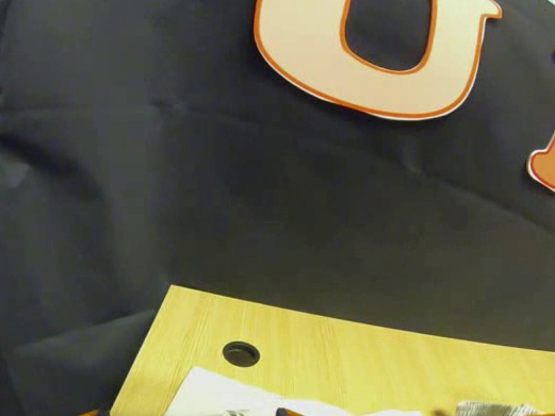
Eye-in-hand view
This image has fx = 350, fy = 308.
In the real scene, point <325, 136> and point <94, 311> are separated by 0.43 m, point to point.
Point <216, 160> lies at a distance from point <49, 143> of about 0.20 m.
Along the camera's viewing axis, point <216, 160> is 0.39 m out.
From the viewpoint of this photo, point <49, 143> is 0.32 m away.
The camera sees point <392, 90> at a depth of 0.33 m.
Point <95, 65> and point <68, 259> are 0.29 m apart.
